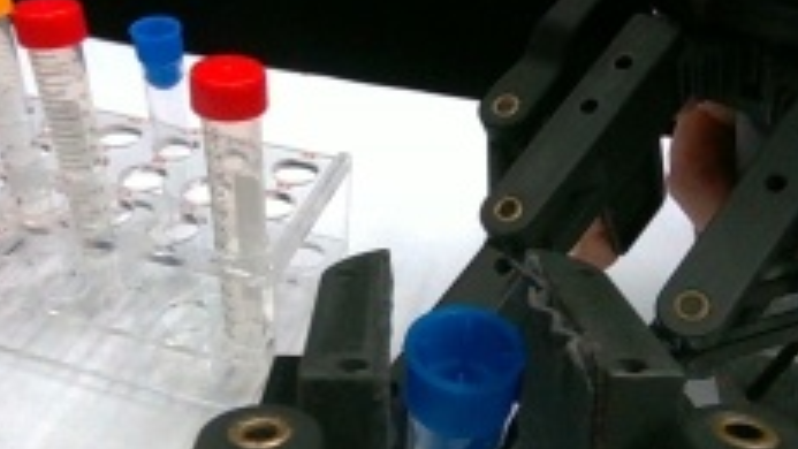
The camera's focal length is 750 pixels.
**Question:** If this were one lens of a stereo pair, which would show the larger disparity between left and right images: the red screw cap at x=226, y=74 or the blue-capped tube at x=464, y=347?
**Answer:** the blue-capped tube

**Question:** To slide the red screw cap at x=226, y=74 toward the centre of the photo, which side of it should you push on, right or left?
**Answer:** left

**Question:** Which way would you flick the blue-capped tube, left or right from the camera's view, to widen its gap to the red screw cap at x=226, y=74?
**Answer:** right

